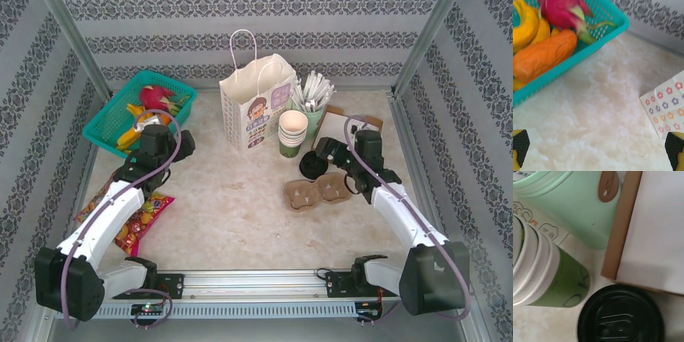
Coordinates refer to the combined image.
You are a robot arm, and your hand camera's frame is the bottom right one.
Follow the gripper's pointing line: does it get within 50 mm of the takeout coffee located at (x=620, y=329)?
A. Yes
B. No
B
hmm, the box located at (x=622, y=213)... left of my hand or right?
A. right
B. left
A
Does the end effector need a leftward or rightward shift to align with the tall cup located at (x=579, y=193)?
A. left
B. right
A
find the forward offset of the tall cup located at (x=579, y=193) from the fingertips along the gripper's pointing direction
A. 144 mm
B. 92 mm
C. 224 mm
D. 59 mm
A
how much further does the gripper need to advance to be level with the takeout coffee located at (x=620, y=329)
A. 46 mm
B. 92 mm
B
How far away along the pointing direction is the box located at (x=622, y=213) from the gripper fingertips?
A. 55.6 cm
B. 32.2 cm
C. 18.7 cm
C
